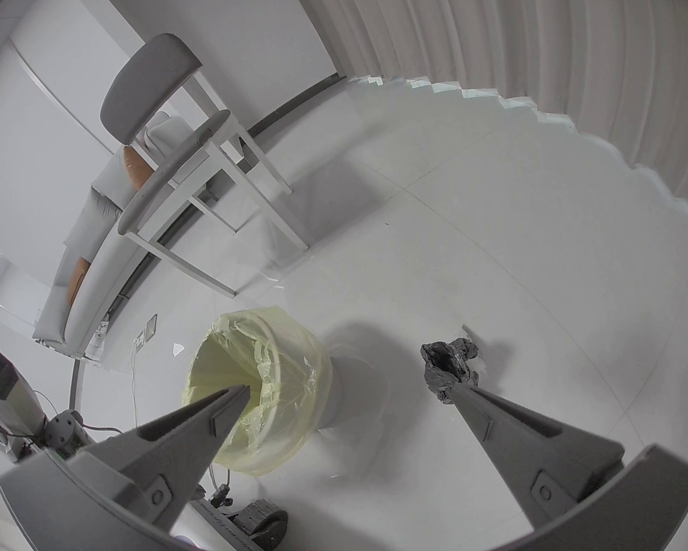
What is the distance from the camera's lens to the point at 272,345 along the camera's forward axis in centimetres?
28.0

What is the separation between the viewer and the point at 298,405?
24.5 cm

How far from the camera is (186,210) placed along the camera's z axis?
1424 mm

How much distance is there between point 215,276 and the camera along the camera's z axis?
2.927 feet

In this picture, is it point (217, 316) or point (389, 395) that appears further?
point (217, 316)

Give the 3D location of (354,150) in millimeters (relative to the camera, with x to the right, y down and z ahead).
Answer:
(46, -544, 884)

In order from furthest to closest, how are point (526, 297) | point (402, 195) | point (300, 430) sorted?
point (402, 195)
point (526, 297)
point (300, 430)

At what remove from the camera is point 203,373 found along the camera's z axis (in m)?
0.350

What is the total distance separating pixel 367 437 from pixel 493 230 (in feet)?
1.793

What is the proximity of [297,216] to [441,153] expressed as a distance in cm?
57.3

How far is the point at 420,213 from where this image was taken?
58.4cm

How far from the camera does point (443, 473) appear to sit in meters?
0.290

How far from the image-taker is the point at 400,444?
0.350 meters

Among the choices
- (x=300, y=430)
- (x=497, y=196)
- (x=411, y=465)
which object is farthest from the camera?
(x=497, y=196)

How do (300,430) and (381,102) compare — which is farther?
(381,102)

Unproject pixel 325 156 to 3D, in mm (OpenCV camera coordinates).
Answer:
(-86, -557, 962)

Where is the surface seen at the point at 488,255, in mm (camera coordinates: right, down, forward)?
(334, -47, 449)

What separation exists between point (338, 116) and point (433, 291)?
1.250 metres

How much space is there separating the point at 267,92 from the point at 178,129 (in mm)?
901

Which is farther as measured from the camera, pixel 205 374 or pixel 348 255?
pixel 348 255

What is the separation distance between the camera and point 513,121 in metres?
0.599

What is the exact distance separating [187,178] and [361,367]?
583 mm

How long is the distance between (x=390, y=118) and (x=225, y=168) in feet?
2.807
